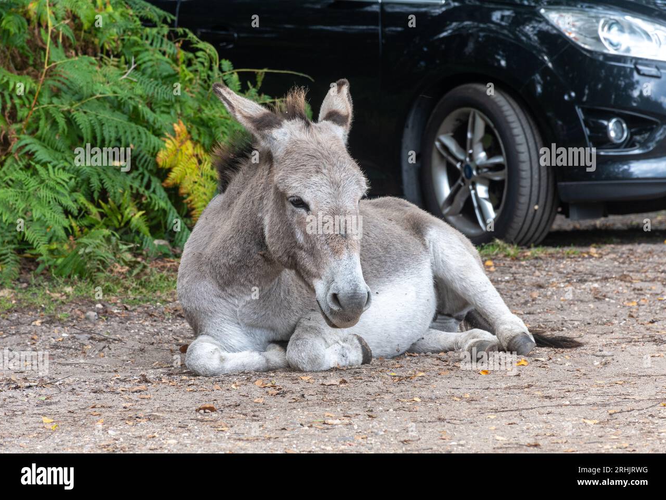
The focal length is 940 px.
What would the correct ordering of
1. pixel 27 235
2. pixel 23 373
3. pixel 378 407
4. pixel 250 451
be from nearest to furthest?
pixel 250 451
pixel 378 407
pixel 23 373
pixel 27 235

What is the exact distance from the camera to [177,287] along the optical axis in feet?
19.1

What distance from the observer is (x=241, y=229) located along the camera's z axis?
5528 millimetres

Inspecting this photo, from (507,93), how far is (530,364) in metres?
3.74

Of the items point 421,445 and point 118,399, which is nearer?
point 421,445

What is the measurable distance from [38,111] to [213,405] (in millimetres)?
4586

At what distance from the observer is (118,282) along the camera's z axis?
26.2 ft

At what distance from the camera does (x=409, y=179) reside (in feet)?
31.0

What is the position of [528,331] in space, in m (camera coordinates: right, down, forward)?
(1.25, 0.52, 6.03)

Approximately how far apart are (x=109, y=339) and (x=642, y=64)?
16.7 ft

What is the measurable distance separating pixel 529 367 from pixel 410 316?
94 centimetres

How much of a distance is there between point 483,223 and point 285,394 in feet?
14.4

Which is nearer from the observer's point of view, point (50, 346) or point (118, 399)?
point (118, 399)

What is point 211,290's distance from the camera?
5622mm

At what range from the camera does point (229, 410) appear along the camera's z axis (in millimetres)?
4727

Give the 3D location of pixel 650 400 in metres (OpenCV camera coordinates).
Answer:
(1.57, 0.75, 4.65)

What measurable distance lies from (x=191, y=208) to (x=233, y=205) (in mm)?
3266

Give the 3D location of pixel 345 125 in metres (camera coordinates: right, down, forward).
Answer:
(0.08, -0.75, 5.66)

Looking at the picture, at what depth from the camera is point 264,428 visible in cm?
436

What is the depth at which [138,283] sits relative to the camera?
805 cm

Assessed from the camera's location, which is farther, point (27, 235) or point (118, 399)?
point (27, 235)

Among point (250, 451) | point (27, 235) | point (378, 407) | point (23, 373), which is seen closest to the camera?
point (250, 451)

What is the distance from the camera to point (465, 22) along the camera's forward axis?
8.73 meters
